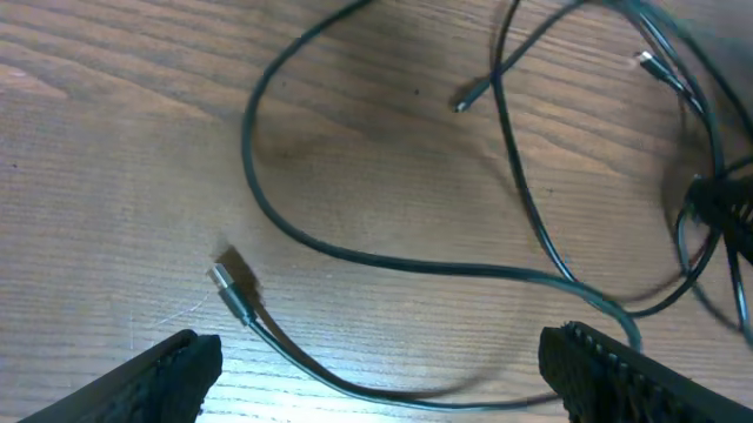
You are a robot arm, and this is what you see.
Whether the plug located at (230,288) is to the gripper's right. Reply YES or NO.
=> NO
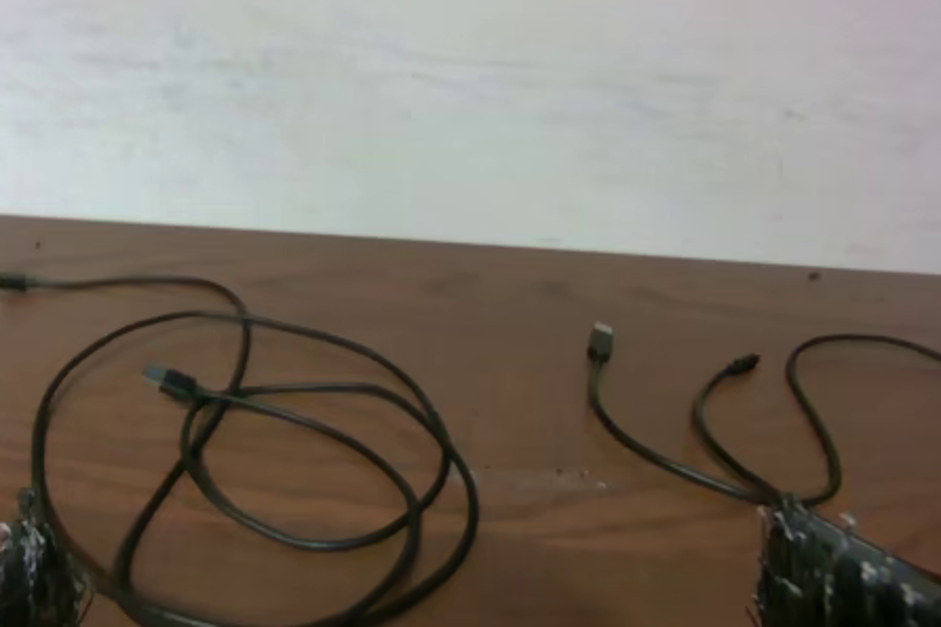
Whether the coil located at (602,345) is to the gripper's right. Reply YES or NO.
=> YES
